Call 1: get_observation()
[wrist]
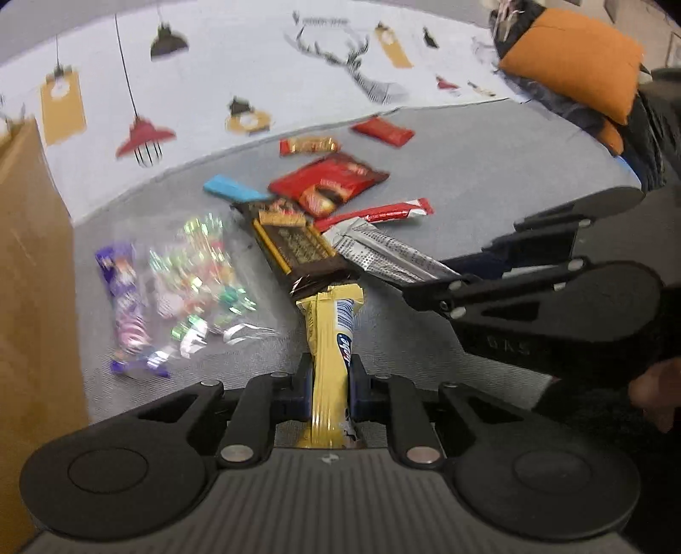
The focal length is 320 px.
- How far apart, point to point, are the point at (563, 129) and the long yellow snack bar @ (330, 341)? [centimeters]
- around 84.0cm
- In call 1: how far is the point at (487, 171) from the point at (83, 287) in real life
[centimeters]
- around 46.2cm
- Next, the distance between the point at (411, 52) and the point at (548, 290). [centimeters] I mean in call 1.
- around 66.8cm
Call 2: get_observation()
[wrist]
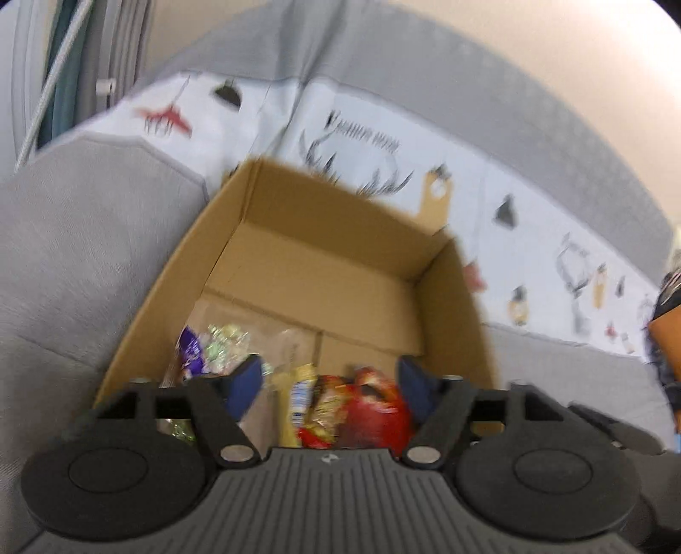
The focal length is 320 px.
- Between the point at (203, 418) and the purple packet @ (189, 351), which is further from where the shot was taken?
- the purple packet @ (189, 351)
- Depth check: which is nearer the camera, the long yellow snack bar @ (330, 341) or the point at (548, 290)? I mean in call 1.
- the point at (548, 290)
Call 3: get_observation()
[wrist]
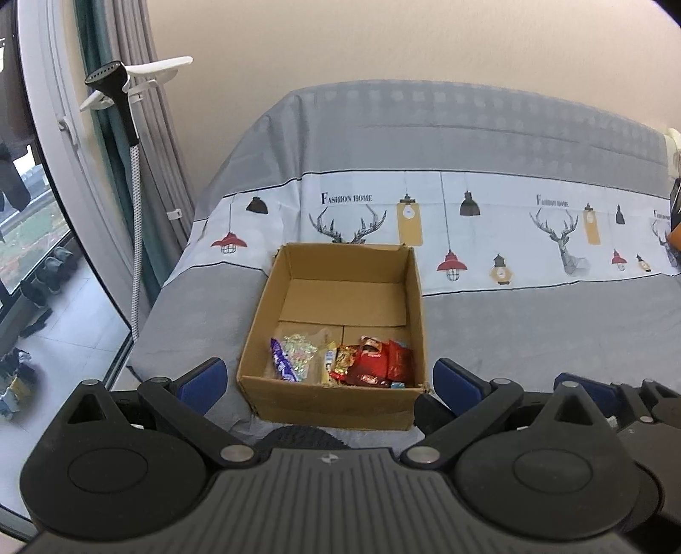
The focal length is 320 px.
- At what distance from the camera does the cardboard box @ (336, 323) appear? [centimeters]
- around 65.2cm
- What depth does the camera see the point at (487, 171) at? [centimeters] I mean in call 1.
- around 36.5cm
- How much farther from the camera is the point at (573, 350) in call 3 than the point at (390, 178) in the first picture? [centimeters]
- 23.0cm
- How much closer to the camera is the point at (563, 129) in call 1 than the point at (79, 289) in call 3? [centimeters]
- 112.9cm
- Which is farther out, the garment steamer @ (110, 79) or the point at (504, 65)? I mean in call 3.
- the point at (504, 65)
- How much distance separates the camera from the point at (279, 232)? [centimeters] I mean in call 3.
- around 75.1cm
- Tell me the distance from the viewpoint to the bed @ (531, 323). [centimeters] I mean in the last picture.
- around 62.8cm
